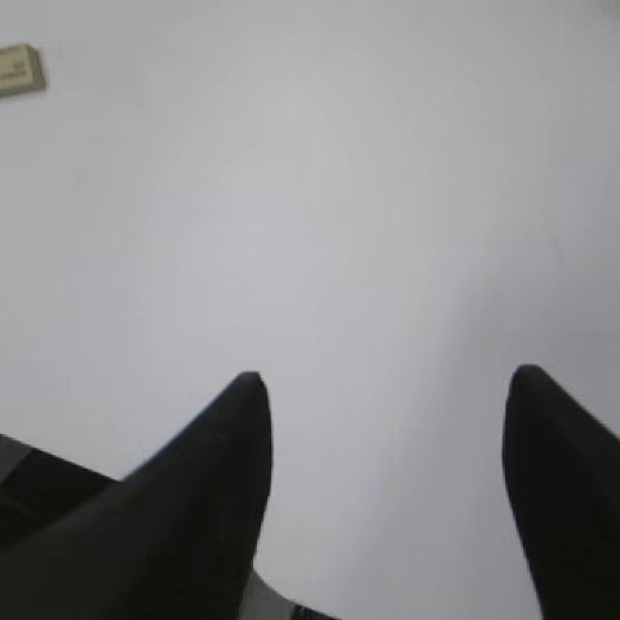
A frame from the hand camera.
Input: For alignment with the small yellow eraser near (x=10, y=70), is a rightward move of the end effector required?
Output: no
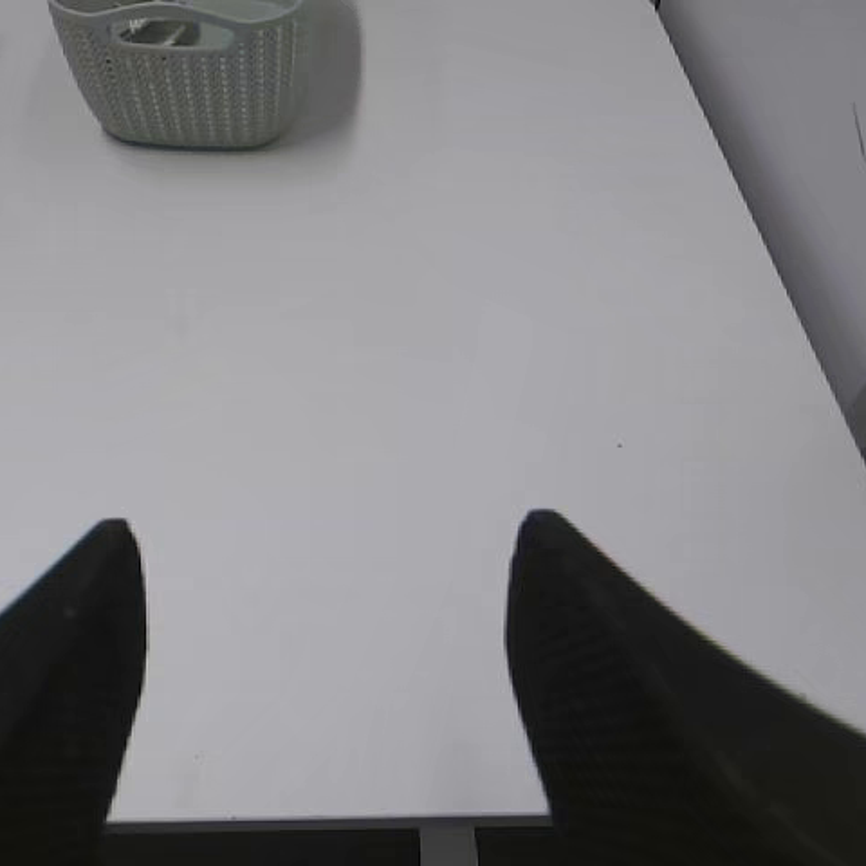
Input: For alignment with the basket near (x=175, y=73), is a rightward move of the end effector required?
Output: no
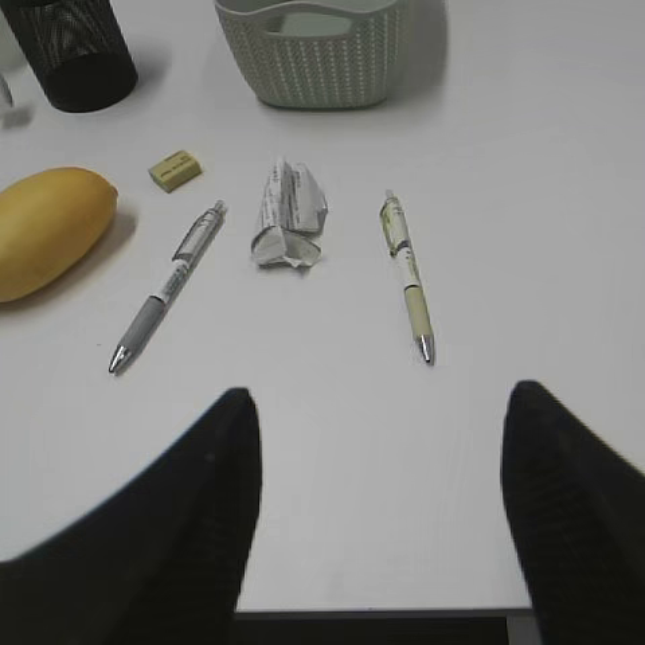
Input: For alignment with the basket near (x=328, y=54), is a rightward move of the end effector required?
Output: no
